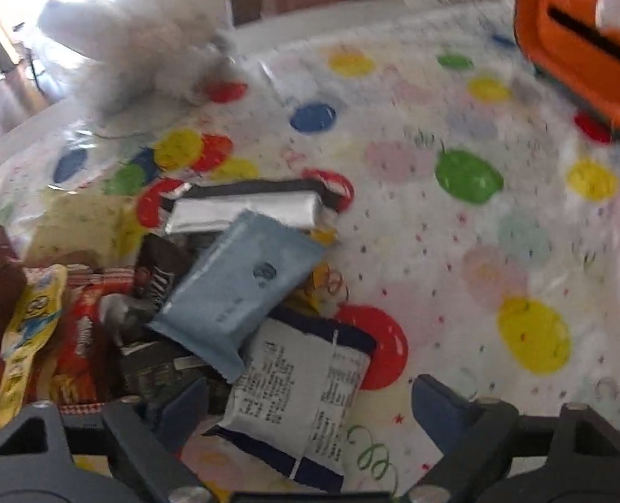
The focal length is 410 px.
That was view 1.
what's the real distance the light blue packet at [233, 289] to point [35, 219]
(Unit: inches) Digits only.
9.9
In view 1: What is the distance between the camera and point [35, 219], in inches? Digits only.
12.4
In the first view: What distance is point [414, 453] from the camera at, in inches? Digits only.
6.5
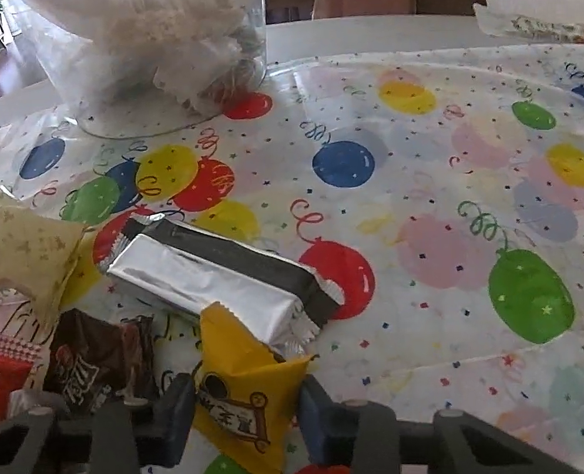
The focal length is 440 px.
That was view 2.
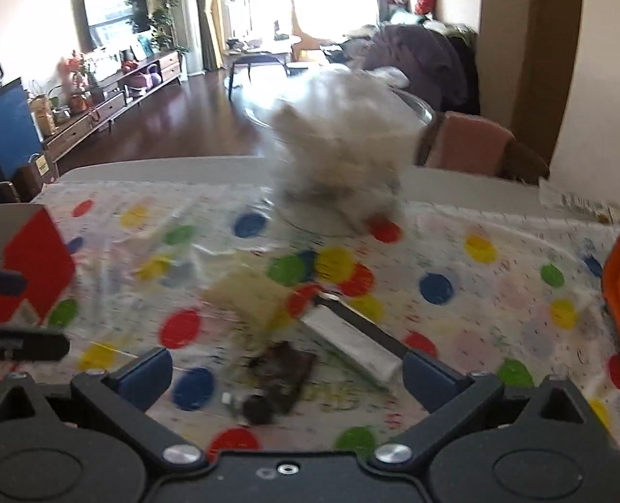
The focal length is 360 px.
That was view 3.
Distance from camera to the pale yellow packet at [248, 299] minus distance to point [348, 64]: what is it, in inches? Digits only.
-53.3
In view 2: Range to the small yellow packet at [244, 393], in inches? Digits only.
5.0
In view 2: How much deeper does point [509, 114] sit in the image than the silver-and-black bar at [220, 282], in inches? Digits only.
4.4
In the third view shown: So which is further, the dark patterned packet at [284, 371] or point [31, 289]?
point [31, 289]
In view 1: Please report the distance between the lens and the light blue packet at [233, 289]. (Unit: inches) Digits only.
7.6
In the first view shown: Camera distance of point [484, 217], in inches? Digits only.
9.5
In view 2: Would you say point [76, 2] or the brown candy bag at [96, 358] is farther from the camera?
point [76, 2]
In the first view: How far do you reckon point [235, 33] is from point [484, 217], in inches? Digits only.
16.4
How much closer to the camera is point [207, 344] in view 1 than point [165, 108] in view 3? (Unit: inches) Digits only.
121.7
